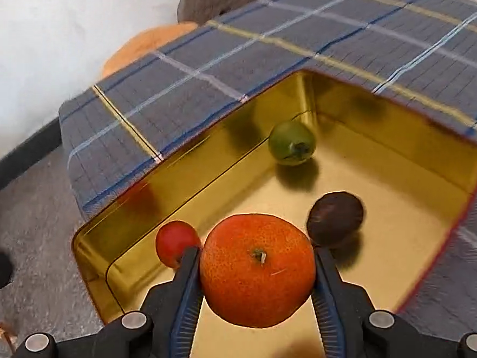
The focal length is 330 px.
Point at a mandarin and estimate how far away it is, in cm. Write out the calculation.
Pixel: (257, 271)
Edges: (200, 271), (315, 271)
Size in the image = 315 − 200 = 115 px
Physical size ≈ 3.5 cm
Depth = focal length × physical size ÷ size in the image = 330 × 3.5 ÷ 115 = 10.0 cm
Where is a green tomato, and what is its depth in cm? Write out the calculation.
Pixel: (293, 142)
Edges: (272, 156), (311, 130)
Size in the image = √((311 − 272)² + (156 − 130)²) = 47 px
Physical size ≈ 3.5 cm
Depth = focal length × physical size ÷ size in the image = 330 × 3.5 ÷ 47 = 24.6 cm
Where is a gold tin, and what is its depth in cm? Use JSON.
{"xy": [422, 158], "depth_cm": 22.8}
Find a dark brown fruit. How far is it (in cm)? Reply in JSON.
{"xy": [336, 216], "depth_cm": 19.3}
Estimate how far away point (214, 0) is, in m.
1.51
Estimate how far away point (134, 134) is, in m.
0.35
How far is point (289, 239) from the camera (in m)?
0.10
